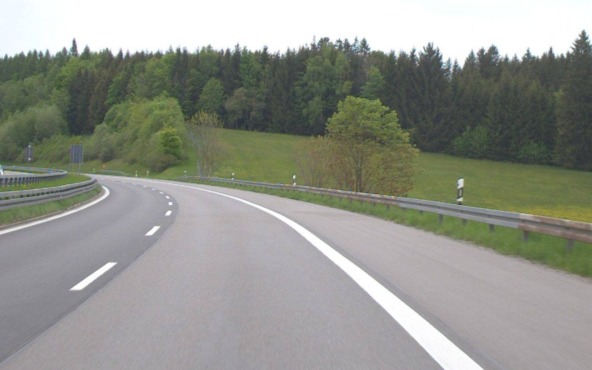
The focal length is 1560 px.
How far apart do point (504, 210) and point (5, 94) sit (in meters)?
21.5

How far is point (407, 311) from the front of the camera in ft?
55.0

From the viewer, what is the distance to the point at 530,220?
100 ft

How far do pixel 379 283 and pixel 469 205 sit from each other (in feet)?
59.0

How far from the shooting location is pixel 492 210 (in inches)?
1389

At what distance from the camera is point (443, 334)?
14483 mm

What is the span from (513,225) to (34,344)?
72.4 feet

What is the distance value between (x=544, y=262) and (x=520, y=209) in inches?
214

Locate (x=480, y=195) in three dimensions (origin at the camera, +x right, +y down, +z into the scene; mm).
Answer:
(4503, 256, 38110)

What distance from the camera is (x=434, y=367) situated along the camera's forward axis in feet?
39.6

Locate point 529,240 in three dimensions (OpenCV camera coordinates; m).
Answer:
(4.47, 1.06, 29.78)

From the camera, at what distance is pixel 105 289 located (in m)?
19.7

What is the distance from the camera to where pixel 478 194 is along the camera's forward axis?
38.1 meters

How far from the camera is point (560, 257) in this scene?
26367 millimetres

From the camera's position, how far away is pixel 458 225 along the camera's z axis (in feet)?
126

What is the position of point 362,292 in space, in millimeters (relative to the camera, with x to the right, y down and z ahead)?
(834, 1341, 19544)
